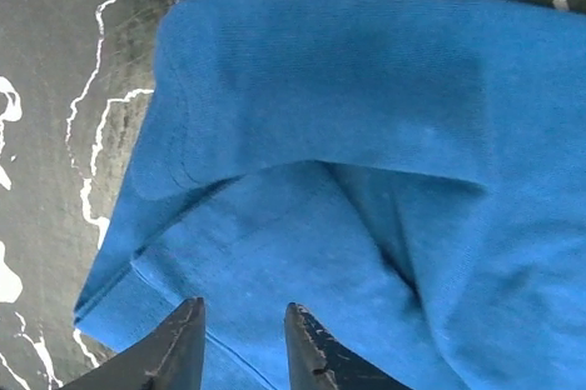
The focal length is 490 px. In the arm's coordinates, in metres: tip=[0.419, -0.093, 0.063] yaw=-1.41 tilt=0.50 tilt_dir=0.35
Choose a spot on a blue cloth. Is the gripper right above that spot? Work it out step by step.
Blue cloth: at (420, 169)
Going straight down, the gripper lands at: (255, 268)
Gap right in the picture ≈ 0.048 m
Gap up in the picture ≈ 0.045 m
Picture right, in the arm's axes = (cos(yaw), sin(yaw)) = (cos(-1.41), sin(-1.41)) = (0.160, -0.987)
Picture up, in the arm's axes = (-sin(yaw), cos(yaw)) = (0.987, 0.160)
Move = gap right × picture right + gap up × picture up = 0.048 × (0.160, -0.987) + 0.045 × (0.987, 0.160) = (0.052, -0.040) m
Target = tip + move = (0.419, -0.093) + (0.052, -0.040) = (0.471, -0.133) m
Length of the move = √(0.052² + (-0.040)²) = 0.066 m
Lined up (within 0.02 m)? 0.066 ≥ 0.02, so no
